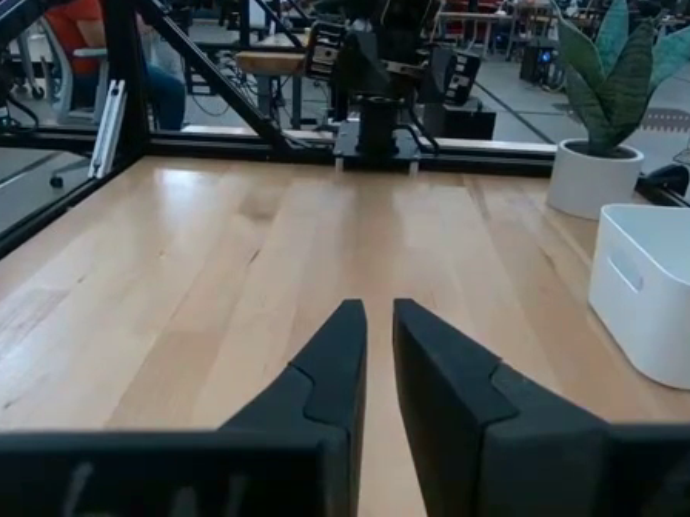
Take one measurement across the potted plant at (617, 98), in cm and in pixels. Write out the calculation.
Physical size ≈ 20.5 cm
Opposite edges: (593, 218), (631, 30)
Apparent size = sqrt((631 - 593)^2 + (218 - 30)^2) = 192 px
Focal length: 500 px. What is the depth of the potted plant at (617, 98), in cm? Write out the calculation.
Distance from the camera = focal length * physical size / apparent size = 500 * 20.5 / 192 = 53.4 cm
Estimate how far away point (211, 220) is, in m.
0.54
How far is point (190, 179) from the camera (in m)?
0.65
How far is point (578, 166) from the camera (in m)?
0.58
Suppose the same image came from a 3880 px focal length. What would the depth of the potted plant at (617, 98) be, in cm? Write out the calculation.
Distance from the camera = focal length * physical size / apparent size = 3880 * 20.5 / 192 = 414.3 cm
